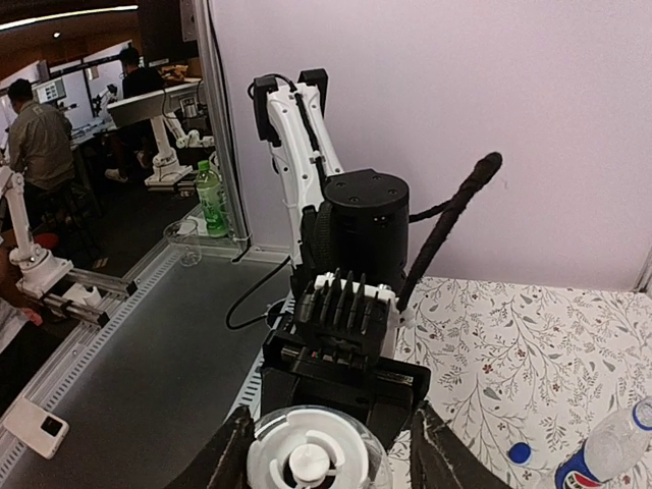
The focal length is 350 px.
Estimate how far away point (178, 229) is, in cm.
96.0
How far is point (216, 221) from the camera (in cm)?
88.5
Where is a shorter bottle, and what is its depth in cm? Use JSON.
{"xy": [209, 185], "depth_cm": 83.3}
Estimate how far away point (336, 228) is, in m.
0.220
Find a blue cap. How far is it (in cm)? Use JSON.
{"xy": [520, 453], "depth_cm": 36.8}
